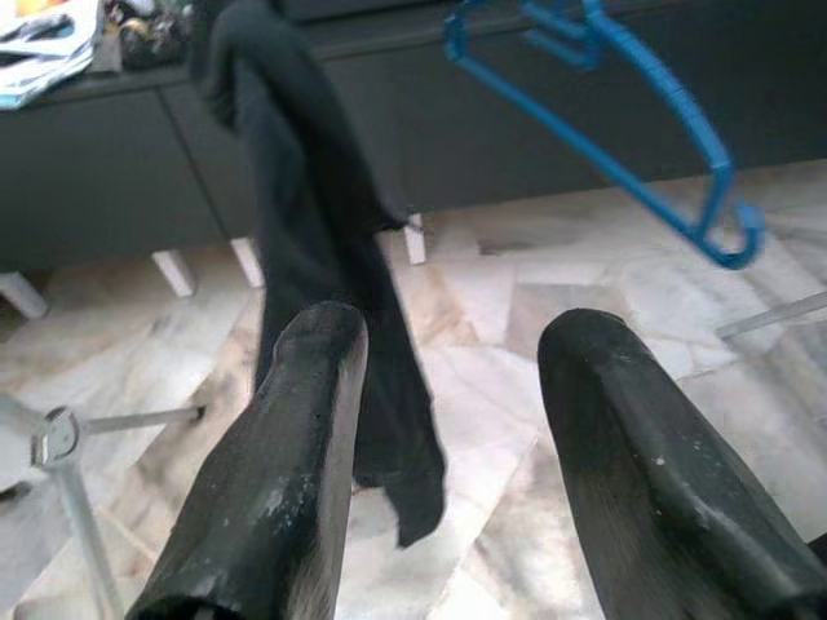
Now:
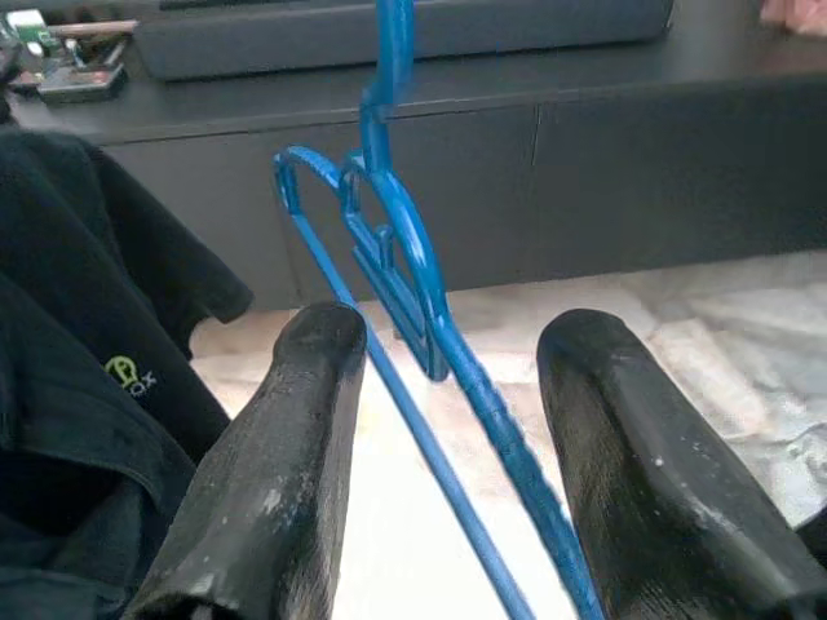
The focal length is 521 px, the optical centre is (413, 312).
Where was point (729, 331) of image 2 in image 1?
[796, 240]
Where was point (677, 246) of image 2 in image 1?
[744, 148]
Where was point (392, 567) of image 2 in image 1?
[491, 425]
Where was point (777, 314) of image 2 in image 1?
out of view
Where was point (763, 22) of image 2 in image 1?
out of view
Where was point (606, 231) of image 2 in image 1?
[676, 135]
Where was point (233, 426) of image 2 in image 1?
on the gripper
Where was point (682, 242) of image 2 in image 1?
[749, 143]
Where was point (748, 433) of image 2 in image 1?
[816, 321]
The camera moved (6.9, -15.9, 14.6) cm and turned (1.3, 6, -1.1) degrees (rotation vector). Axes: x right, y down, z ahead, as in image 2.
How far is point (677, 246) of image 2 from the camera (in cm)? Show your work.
In image 1: (744, 148)
Lens distortion: small
With the camera's turn undone = (744, 148) rotated by (-1.3, -6, 1.1) degrees = (673, 175)
Parallax in y = 175 - 246 = -71 px
Pixels from centre = 175 - 312 = -137 px
Depth = (focal length × move down - pixels from centre × move ahead) / parallax = (521 × (-15.9) - (-137) × 14.6) / (-71) = (-8283.9 - (-2000.2)) / (-71) = -6283.7 / (-71) = 88.5 cm
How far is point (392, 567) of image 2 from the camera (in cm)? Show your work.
In image 1: (491, 425)
Lens distortion: small
With the camera's turn undone = (491, 425) rotated by (-1.3, -6, 1.1) degrees = (434, 437)
Parallax in y = 437 - 567 = -130 px
Pixels from centre = 437 - 312 = 125 px
Depth = (focal length × move down - pixels from centre × move ahead) / parallax = (521 × (-15.9) - 125 × 14.6) / (-130) = (-8283.9 - 1825) / (-130) = -10108.9 / (-130) = 77.8 cm
